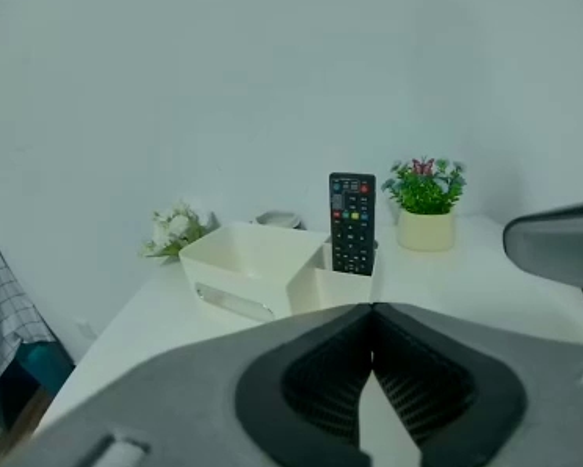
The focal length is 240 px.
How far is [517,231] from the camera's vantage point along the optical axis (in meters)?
0.077

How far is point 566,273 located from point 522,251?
0.023 m

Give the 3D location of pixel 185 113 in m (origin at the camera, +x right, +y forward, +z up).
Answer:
(-0.245, 0.491, 0.248)

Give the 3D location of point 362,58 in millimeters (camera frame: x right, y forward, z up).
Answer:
(126, 396, 363)

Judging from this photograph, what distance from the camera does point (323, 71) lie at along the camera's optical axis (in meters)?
0.420

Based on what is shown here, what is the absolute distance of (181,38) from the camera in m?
0.421

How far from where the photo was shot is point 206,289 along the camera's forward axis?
327 millimetres

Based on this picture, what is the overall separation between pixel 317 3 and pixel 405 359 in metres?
0.585

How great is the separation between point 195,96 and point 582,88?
3.705 feet

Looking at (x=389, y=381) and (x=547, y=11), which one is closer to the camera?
(x=389, y=381)

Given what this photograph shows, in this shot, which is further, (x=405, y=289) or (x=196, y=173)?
(x=196, y=173)

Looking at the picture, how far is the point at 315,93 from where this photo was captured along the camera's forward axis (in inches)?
17.39

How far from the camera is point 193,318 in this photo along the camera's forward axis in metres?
0.372

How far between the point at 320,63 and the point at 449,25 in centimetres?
32.0

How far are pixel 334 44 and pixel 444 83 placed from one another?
266 mm

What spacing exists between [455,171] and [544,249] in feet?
1.382

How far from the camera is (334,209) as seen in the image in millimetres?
253

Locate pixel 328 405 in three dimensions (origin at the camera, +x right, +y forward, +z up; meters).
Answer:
(0.009, 0.079, -0.062)

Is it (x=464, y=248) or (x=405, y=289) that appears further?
(x=464, y=248)

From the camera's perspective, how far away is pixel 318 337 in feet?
0.258

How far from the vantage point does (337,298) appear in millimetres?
295
